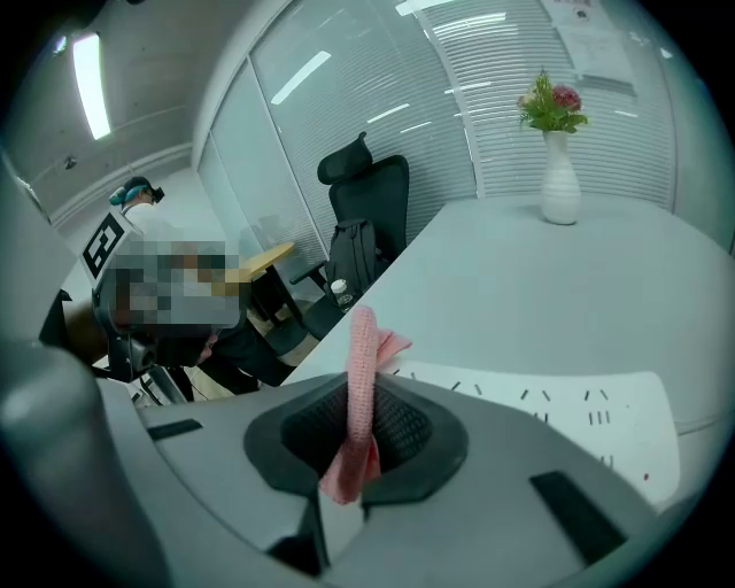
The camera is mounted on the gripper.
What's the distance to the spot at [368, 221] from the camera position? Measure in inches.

~31.0 inches

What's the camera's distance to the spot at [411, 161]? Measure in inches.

~29.2 inches

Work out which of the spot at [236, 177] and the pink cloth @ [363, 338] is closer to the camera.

the pink cloth @ [363, 338]

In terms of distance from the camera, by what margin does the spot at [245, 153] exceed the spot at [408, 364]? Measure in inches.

~46.3 inches

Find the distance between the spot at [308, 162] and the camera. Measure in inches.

~40.9 inches

